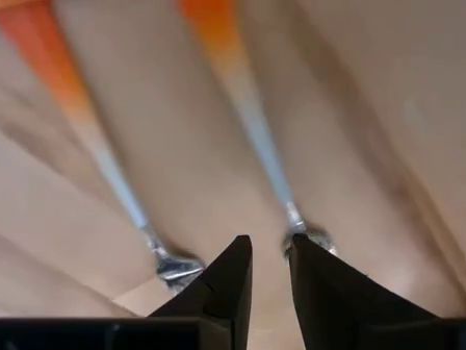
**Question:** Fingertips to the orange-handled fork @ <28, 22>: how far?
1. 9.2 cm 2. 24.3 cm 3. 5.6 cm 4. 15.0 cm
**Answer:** 1

